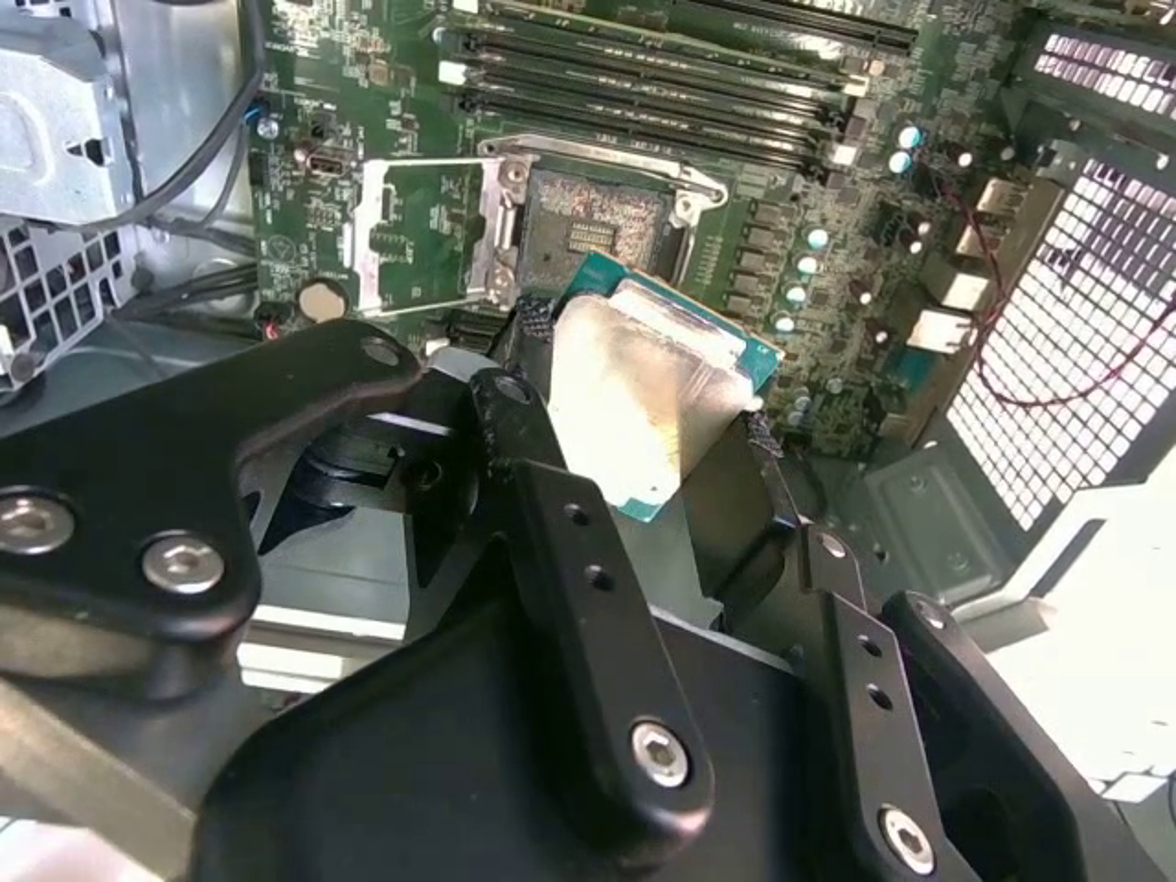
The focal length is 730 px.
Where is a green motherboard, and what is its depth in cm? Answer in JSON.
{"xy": [765, 109], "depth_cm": 27.6}
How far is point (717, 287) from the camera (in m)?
0.321
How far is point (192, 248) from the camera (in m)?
0.334
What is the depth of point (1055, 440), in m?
0.247
